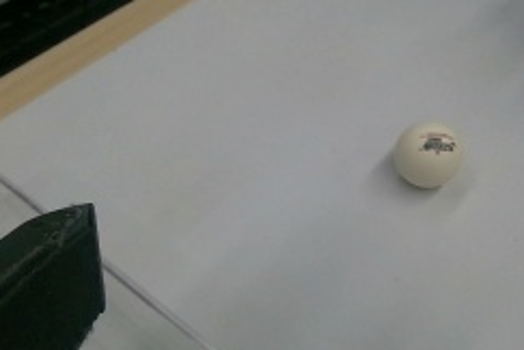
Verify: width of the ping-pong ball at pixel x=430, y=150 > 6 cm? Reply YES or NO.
NO
